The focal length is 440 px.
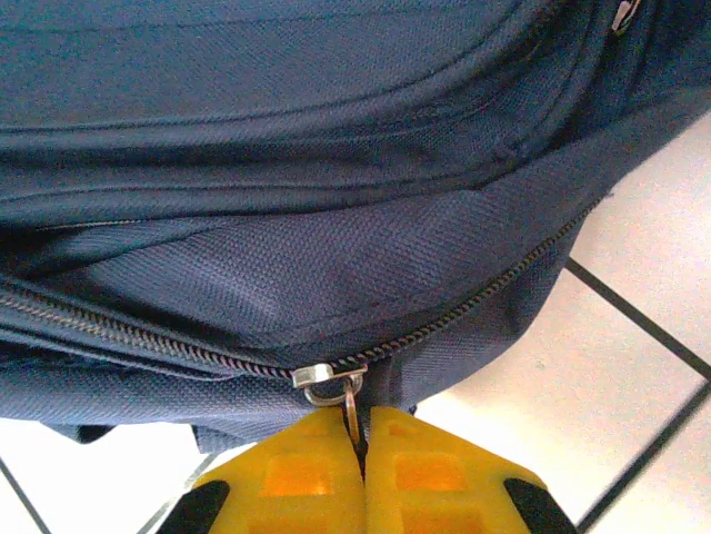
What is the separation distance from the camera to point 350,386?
3.54 inches

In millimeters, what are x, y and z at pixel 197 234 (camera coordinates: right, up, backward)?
(-36, 9, -100)

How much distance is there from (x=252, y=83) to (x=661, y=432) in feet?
0.52

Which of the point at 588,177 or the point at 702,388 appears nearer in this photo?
the point at 588,177

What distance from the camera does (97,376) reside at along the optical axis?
99 millimetres

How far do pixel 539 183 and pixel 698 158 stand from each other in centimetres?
8.9

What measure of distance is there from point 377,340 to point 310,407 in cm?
2.1

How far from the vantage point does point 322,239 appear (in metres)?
0.10

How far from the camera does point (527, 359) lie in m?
0.14

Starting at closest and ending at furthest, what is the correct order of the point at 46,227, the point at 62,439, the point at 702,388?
the point at 46,227
the point at 702,388
the point at 62,439

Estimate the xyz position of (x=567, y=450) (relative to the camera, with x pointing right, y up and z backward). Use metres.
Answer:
(0.067, -0.056, -0.137)

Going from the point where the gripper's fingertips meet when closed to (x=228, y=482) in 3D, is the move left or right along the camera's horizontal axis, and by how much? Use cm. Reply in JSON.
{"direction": "left", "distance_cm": 2.0}

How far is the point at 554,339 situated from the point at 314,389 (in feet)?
0.30

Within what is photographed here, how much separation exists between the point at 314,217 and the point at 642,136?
8.2cm

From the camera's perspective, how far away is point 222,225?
0.10 meters

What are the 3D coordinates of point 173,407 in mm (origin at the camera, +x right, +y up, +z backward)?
(-41, -31, -99)

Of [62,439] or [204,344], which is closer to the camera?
[204,344]

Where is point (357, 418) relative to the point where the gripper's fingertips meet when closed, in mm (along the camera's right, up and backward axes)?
(-2, 7, 10)

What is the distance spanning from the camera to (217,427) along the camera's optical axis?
0.12m

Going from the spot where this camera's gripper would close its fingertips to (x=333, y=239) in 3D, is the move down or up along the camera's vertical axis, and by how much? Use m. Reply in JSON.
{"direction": "up", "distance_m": 0.041}

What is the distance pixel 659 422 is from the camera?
0.440ft

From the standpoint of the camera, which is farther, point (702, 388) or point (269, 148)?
point (702, 388)

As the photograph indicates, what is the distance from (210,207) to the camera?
10.4 cm

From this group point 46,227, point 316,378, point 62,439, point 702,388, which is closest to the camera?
point 316,378

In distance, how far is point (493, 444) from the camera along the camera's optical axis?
141 mm

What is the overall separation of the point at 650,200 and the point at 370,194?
0.10 meters

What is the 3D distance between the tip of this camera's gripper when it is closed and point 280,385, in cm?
2.1
